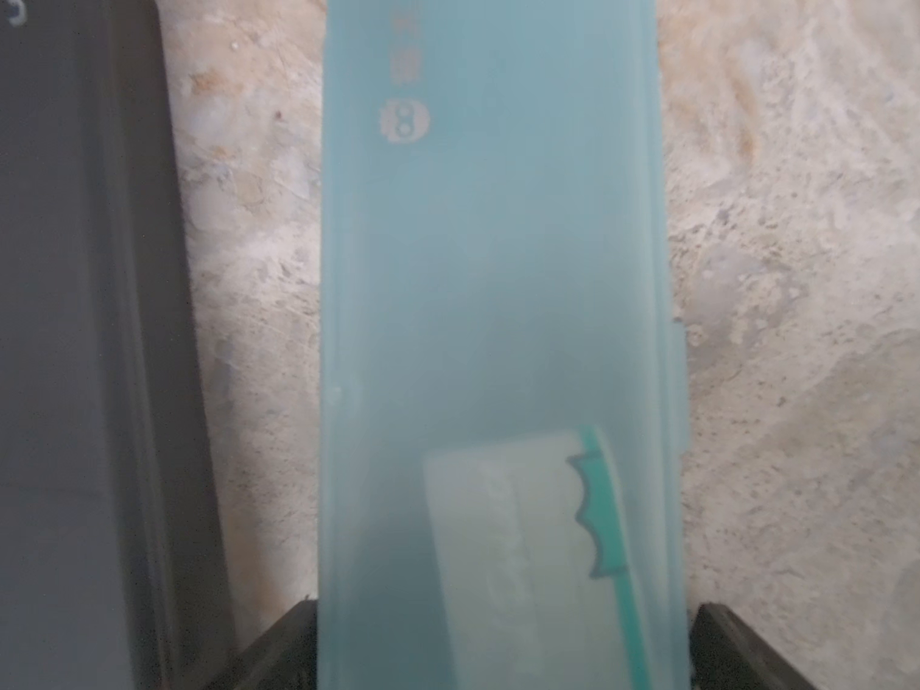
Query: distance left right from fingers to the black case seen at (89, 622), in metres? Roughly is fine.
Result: Left 0.08 metres.
